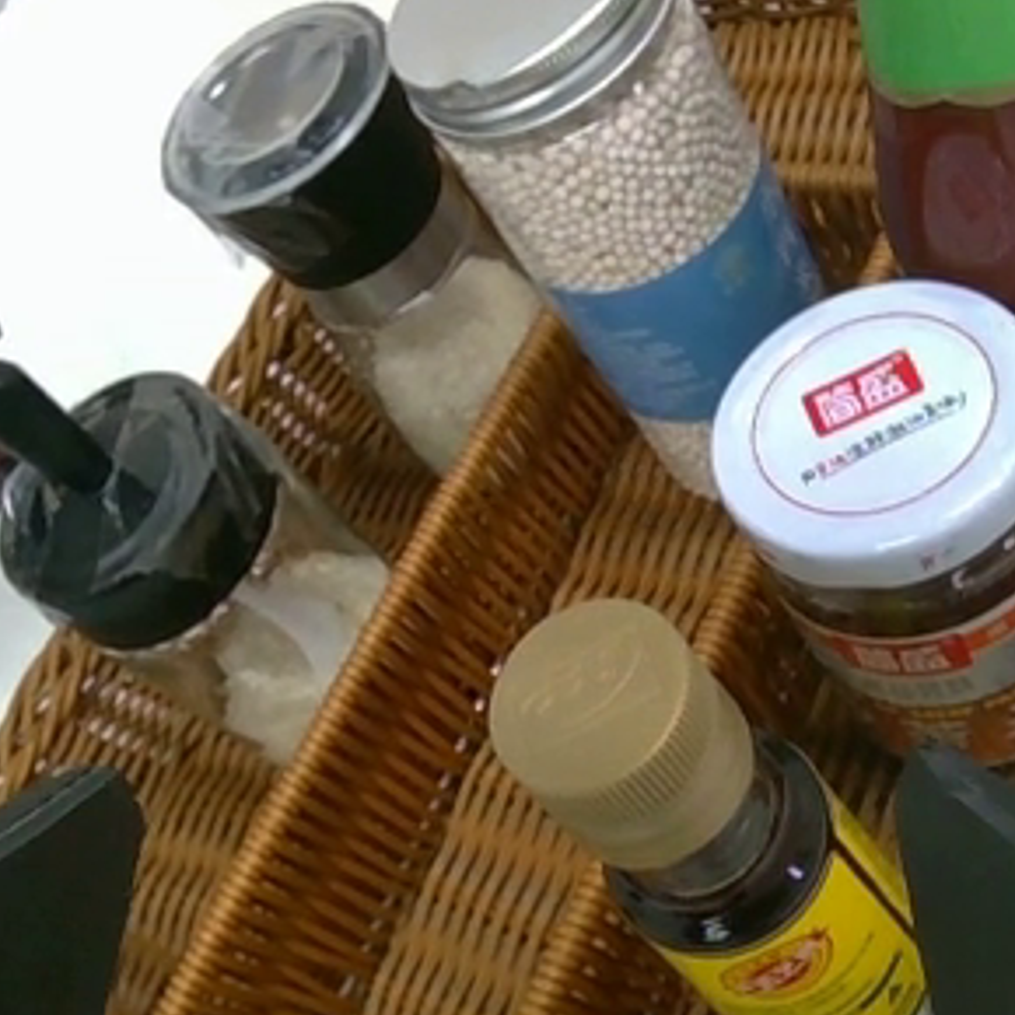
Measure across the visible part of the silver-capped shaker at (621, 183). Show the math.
Physical span ~ 5.7 cm
Edge pixels: (516, 257), (741, 101)
Span in the image = sqrt((741 - 516)**2 + (257 - 101)**2) = 274 px
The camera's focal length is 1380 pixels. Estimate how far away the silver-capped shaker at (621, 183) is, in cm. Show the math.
Depth = focal length * physical span / span in the image = 1380 * 5.7 / 274 = 28.7 cm
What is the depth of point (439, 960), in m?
0.343
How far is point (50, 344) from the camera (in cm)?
57.0
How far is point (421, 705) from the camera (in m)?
0.347
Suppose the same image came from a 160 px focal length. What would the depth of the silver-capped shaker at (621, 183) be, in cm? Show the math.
Depth = focal length * physical span / span in the image = 160 * 5.7 / 274 = 3.3 cm
